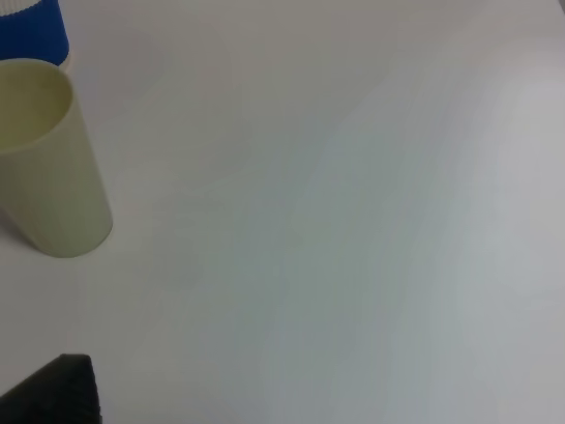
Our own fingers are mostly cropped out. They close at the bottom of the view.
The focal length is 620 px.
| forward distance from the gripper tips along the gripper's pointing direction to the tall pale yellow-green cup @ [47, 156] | 217mm |
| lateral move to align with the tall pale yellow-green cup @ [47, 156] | 147mm left |
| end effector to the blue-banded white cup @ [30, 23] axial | 360mm |
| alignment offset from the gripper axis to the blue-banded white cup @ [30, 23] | 208mm left, then 54mm up |
